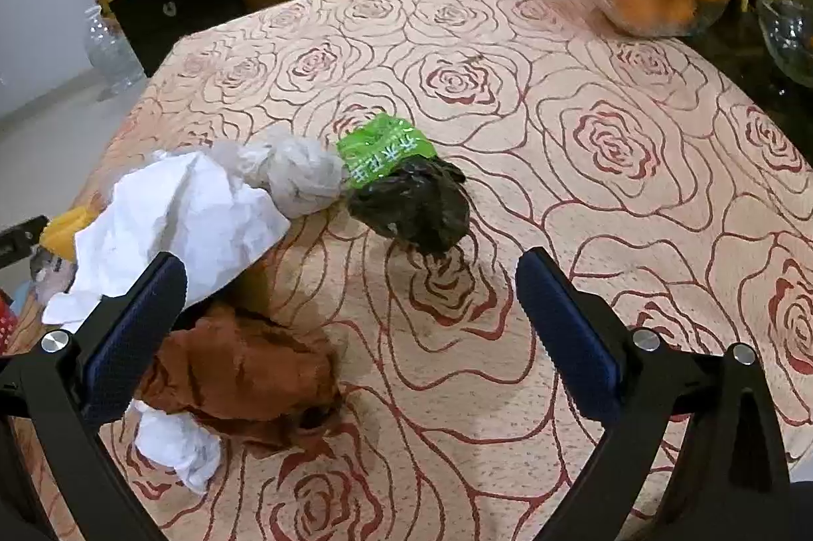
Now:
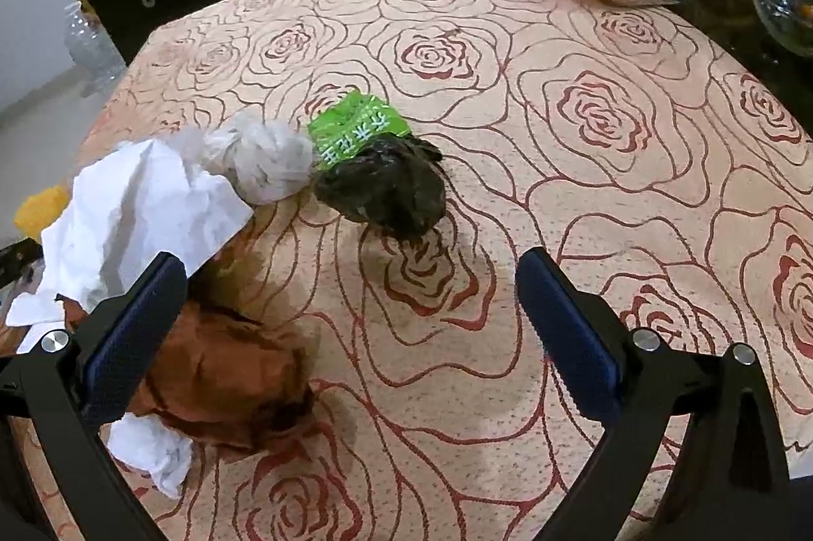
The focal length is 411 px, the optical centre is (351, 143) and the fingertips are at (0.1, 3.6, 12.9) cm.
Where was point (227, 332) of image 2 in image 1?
[263, 336]
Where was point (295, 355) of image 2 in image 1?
[329, 359]
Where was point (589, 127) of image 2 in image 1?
[602, 154]
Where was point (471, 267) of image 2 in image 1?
[490, 282]
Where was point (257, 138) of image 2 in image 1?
[291, 154]
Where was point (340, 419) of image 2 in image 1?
[364, 419]
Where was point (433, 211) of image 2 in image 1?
[457, 229]
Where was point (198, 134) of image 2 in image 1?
[232, 148]
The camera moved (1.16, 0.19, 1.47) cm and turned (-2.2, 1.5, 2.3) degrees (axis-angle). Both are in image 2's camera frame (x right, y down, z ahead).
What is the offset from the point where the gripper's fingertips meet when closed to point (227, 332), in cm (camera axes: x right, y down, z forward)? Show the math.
In image 1: (263, 336)
Lens distortion: too large to triangulate
Estimated depth ≈ 15.1 cm
Right of the camera ≈ -5.1 cm
Down from the camera ≈ 7.8 cm
Offset = (right, down, depth) - fingertips = (-5.1, 7.8, 15.1) - (0.1, 3.6, 12.9) = (-5.2, 4.2, 2.2) cm
Would closing now pinch that exact spot? no
